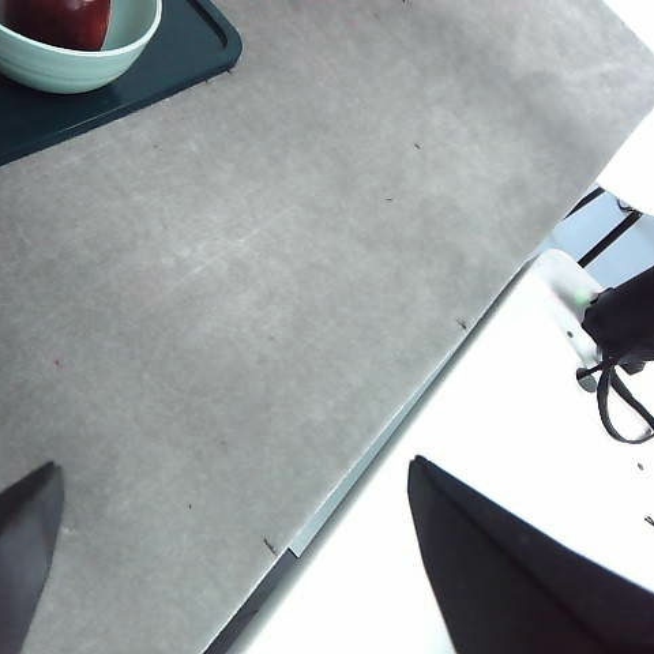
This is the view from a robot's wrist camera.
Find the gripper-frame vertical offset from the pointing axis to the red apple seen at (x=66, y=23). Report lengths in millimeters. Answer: You'd move 108 millimeters up.
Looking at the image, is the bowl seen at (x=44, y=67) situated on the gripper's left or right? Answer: The answer is left.
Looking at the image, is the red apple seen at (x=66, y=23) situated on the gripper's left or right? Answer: The answer is left.
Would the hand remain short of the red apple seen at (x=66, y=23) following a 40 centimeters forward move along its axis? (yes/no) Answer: no
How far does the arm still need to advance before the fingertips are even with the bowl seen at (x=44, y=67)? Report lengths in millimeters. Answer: I'd say 252 millimeters.
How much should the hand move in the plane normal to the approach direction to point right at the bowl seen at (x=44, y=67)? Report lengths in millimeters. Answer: The gripper should go 104 millimeters left and 85 millimeters up.
